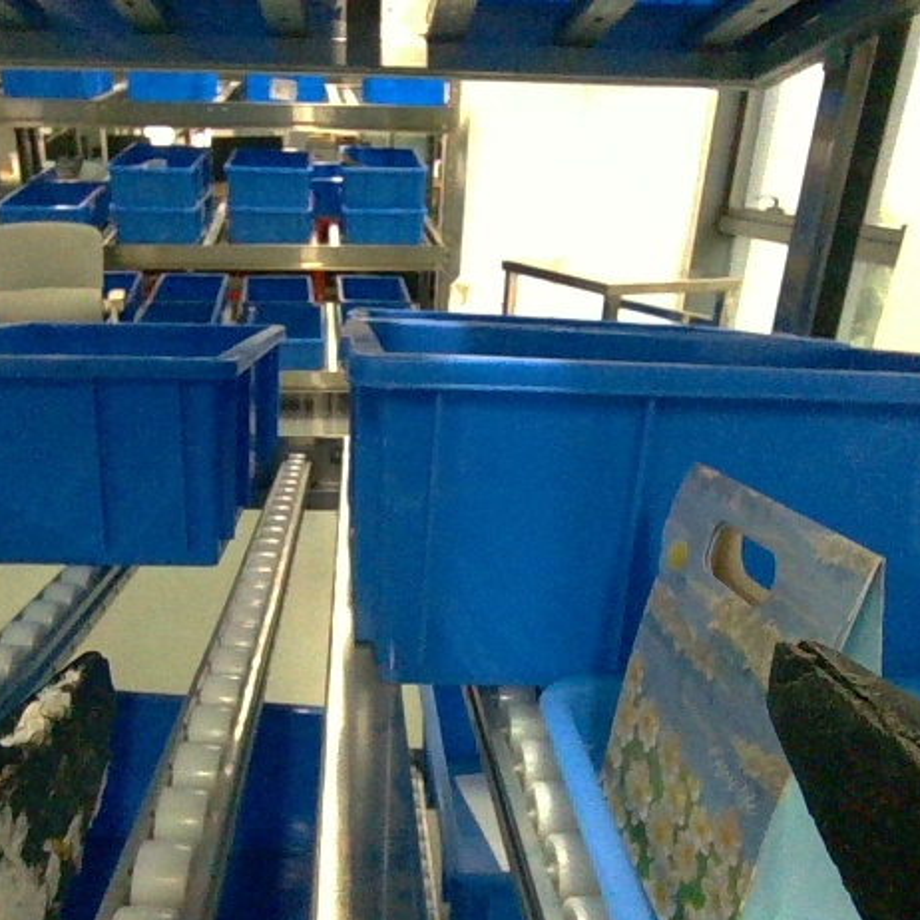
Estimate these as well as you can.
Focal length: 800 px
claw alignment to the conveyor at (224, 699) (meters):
left 0.097 / down 0.266
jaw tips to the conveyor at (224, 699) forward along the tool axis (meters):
0.264
